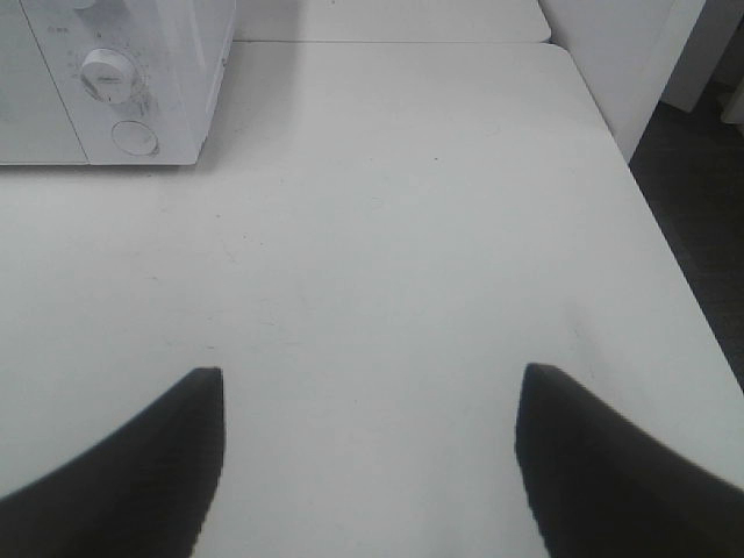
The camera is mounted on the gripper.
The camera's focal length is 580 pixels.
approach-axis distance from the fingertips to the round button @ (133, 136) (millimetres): 393
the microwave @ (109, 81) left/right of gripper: left
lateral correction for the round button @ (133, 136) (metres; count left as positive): +0.191
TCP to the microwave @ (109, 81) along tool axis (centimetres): 35.1
